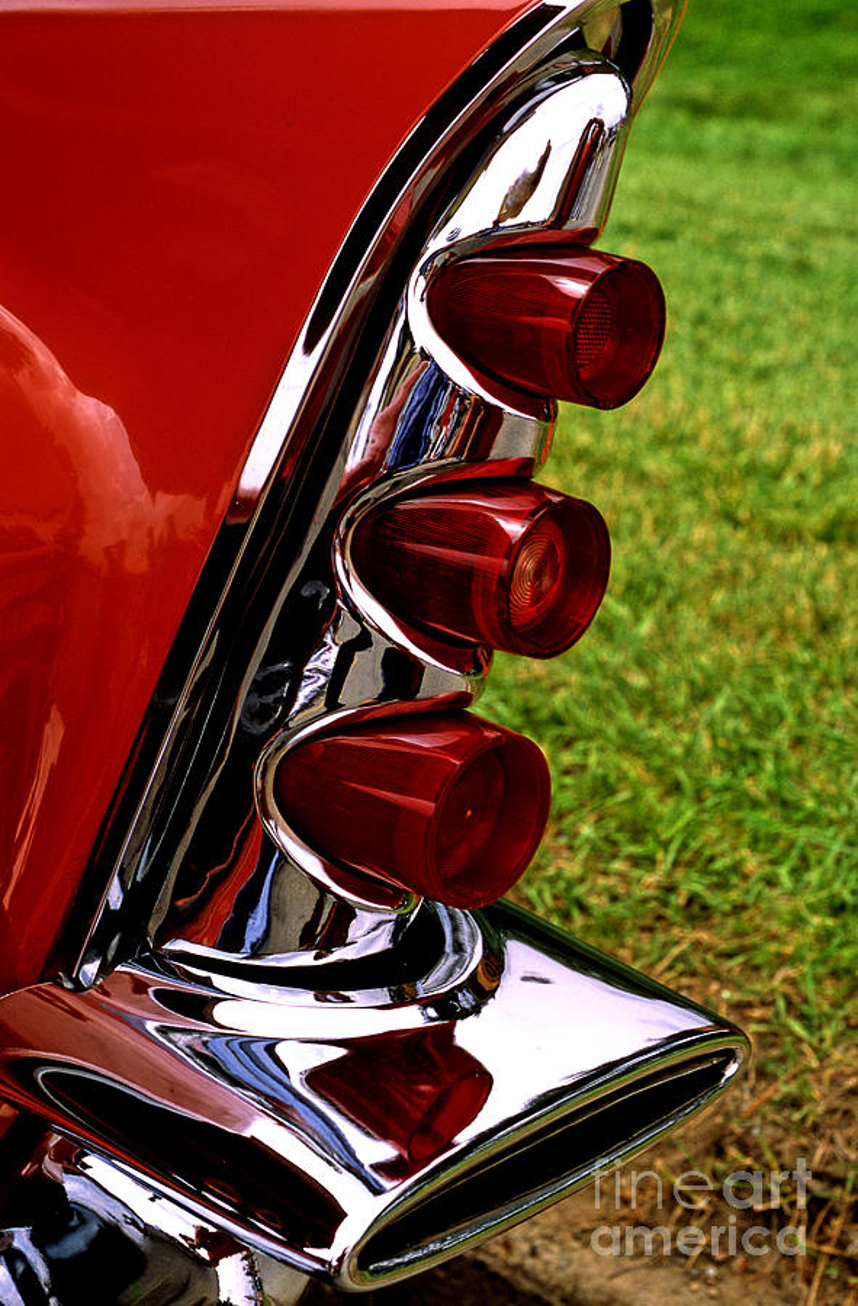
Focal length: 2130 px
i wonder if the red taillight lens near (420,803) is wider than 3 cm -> yes
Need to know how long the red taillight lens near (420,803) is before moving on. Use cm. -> 12.0 cm
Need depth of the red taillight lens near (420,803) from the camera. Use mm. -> 918 mm
